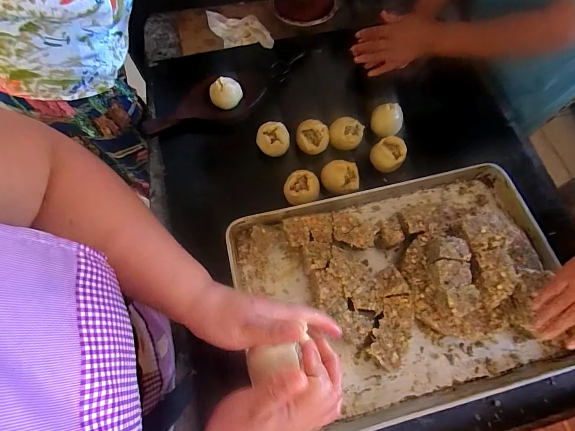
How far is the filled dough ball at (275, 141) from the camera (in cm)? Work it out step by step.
Endpoints: (273, 121), (273, 157)
Physical size ≈ 8.2 cm
Size in the image = 157 − 121 = 36 px
Focal length ≈ 310 px
Depth = focal length × physical size ÷ size in the image = 310 × 8.2 ÷ 36 = 70.6 cm
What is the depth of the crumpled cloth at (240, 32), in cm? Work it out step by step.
Endpoints: (209, 27), (270, 33)
Physical size ≈ 17.0 cm
Size in the image = √((270 − 209)² + (33 − 27)²) = 61 px
Depth = focal length × physical size ÷ size in the image = 310 × 17.0 ÷ 61 = 86.4 cm
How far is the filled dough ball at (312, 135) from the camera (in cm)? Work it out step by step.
Endpoints: (312, 119), (312, 155)
Physical size ≈ 8.2 cm
Size in the image = 155 − 119 = 36 px
Depth = focal length × physical size ÷ size in the image = 310 × 8.2 ÷ 36 = 70.6 cm
